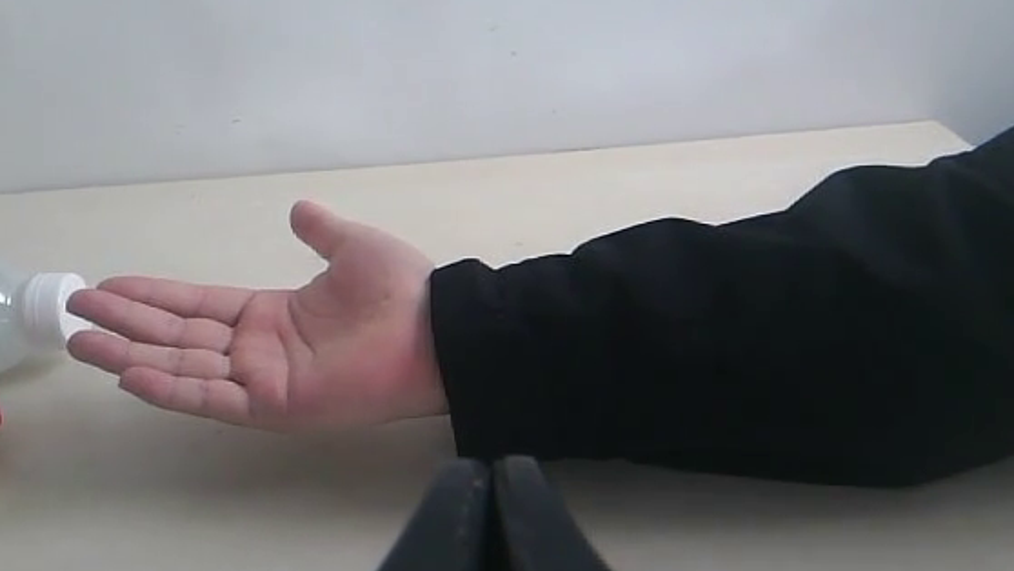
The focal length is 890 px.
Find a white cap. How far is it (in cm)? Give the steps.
Pixel: (46, 319)
Endpoints: (53, 273), (53, 348)
Span in the image = 348 − 273 = 75 px
Physical span ≈ 3.8 cm
Distance from the camera = focal length × physical span ÷ span in the image = 890 × 3.8 ÷ 75 = 45.1 cm
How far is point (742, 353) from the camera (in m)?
0.327
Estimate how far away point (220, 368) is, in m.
0.371
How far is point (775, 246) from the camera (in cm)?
33.4
